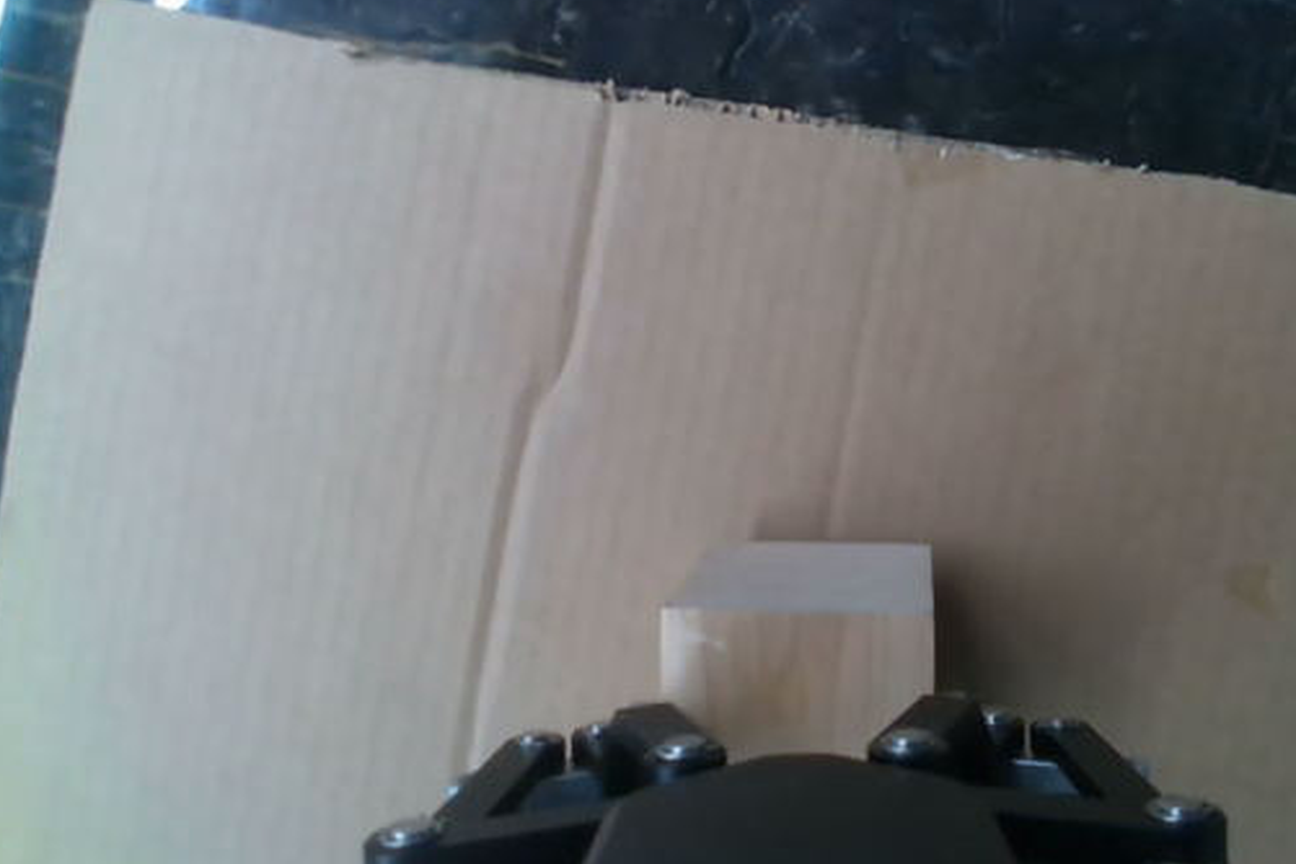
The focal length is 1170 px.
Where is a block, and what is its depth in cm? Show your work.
Pixel: (800, 619)
Edges: (660, 651), (932, 651)
Size in the image = 932 − 660 = 272 px
Actual size ≈ 4.8 cm
Depth = focal length × actual size ÷ size in the image = 1170 × 4.8 ÷ 272 = 20.6 cm
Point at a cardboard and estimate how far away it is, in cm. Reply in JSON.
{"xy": [495, 337], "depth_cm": 31.8}
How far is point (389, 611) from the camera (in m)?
0.32
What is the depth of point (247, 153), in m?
0.32
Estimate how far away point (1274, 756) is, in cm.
31.0
